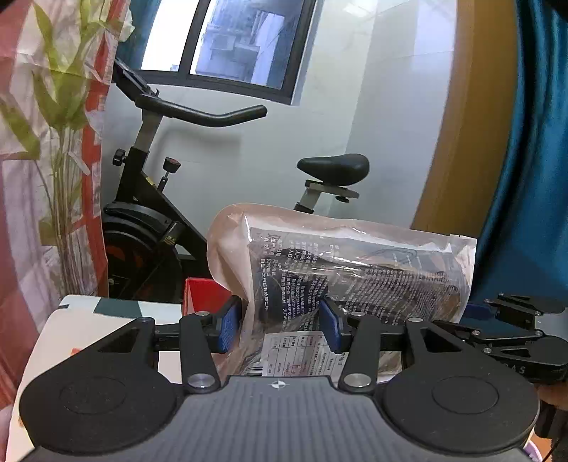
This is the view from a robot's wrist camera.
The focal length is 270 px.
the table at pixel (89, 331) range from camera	36.3 cm
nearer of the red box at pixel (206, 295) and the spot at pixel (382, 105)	the red box at pixel (206, 295)
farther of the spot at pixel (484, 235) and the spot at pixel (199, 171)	the spot at pixel (199, 171)
